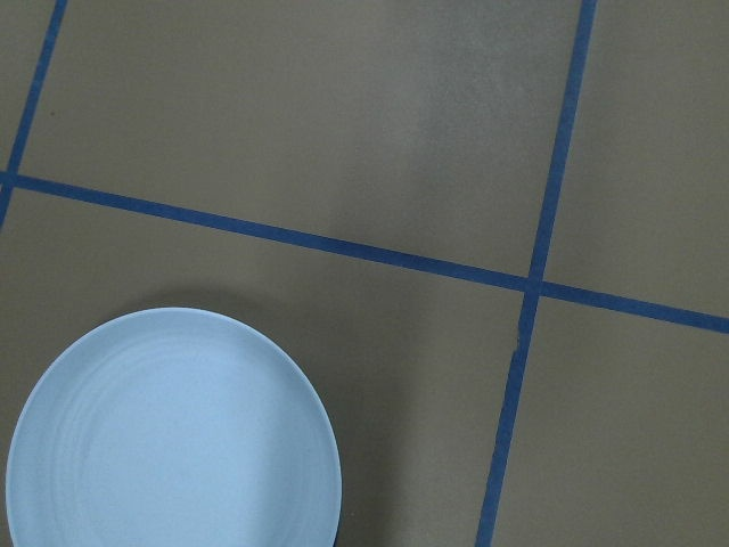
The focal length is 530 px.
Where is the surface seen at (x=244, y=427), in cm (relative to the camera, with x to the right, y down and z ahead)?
(-8.4, 11.0, 36.8)

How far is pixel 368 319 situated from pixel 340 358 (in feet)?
0.112

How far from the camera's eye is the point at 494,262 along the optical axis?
0.369 meters

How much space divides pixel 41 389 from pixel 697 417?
445 mm

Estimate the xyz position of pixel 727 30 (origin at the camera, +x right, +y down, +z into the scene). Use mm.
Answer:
(258, -172, 372)

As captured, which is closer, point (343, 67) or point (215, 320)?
point (215, 320)

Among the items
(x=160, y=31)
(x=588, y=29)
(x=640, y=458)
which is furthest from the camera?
(x=160, y=31)

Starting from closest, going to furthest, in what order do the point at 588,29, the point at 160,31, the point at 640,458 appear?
the point at 640,458 < the point at 588,29 < the point at 160,31

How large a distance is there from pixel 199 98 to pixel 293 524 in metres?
0.316

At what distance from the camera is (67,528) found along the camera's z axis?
1.186ft

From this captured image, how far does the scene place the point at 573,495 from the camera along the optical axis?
0.351 m

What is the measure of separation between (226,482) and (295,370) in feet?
0.318

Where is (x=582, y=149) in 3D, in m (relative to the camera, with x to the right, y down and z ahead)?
(0.154, -0.086, 0.372)

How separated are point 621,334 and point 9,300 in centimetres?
44.7

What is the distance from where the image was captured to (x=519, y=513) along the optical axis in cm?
35.3

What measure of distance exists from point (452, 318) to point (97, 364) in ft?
0.826

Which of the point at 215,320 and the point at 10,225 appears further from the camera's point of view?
the point at 10,225

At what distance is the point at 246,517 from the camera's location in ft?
1.188

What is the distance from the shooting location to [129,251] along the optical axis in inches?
15.48

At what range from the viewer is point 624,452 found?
35.1 centimetres

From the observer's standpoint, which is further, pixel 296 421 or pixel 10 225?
pixel 10 225

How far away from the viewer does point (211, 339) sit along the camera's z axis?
1.206 ft

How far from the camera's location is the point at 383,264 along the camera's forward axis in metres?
0.376
